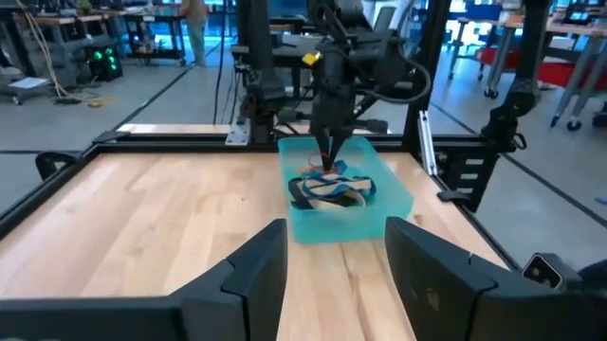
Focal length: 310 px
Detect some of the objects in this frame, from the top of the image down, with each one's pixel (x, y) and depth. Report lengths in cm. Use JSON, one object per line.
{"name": "black rolling cart", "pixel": [141, 43], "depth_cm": 517.8}
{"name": "black computer tower", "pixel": [104, 62], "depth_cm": 436.7}
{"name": "red storage bin", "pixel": [559, 74], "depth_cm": 360.3}
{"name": "translucent teal plastic bin", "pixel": [367, 222], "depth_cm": 44.6}

